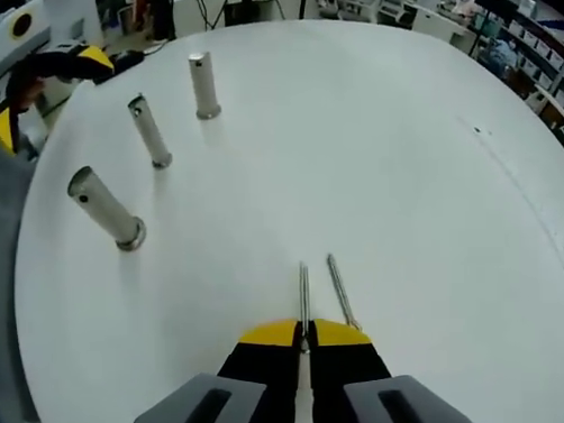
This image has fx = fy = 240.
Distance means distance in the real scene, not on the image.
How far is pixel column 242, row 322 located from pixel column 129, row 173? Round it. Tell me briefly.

About 16 cm.

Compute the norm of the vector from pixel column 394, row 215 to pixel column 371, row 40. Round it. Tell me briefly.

Best guess: 45 cm.

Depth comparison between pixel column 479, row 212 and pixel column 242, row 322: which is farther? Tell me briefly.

The more distant is pixel column 479, row 212.

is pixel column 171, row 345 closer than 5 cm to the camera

No

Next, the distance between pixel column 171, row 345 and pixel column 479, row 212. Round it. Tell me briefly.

Approximately 26 cm.

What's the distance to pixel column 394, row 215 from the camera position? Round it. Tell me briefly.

Close to 16 cm.

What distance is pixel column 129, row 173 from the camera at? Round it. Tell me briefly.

Looks like 18 cm.

